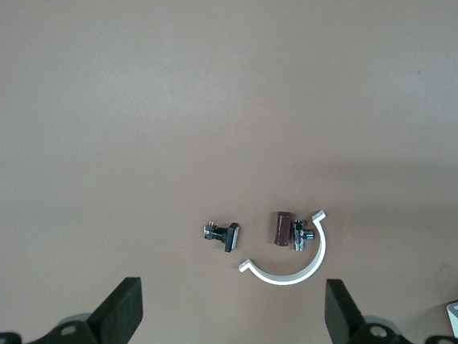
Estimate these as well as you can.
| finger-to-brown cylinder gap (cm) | 42.8 |
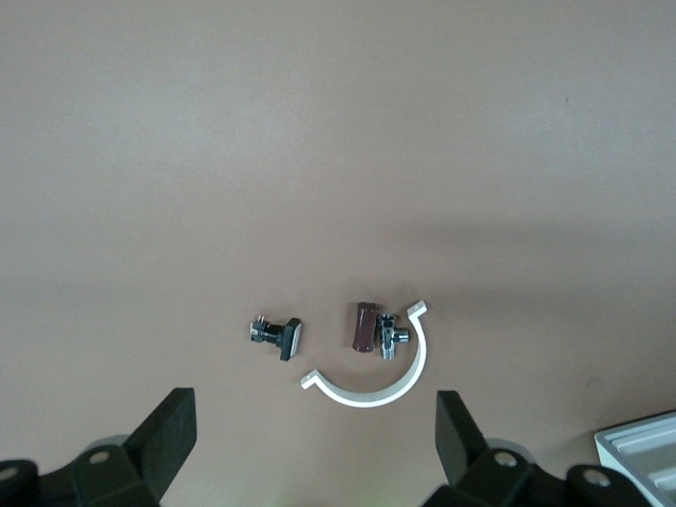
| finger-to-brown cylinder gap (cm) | 36.5 |
